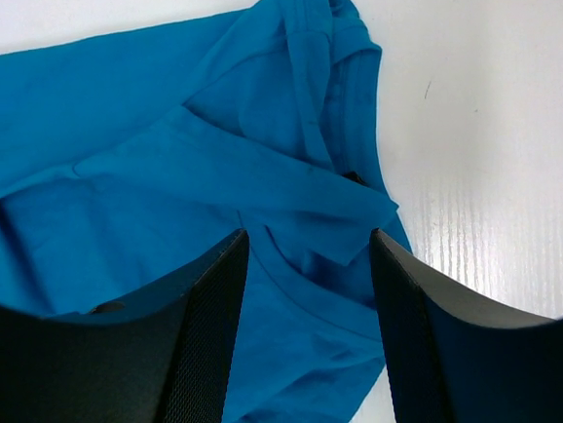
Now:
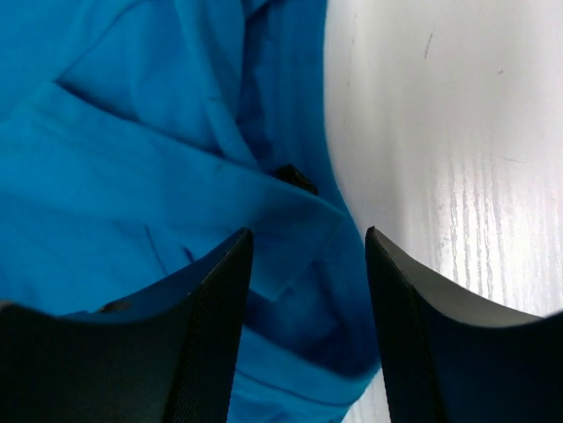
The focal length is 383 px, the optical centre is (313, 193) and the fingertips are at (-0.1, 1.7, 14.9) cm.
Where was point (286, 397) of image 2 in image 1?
[352, 336]
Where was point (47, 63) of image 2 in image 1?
[173, 92]
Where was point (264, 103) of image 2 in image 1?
[332, 128]
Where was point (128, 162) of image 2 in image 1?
[239, 163]
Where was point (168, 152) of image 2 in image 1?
[270, 159]
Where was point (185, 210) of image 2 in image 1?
[279, 197]
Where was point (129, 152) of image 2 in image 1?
[240, 157]
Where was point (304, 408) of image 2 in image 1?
[365, 345]
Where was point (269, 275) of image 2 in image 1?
[340, 248]
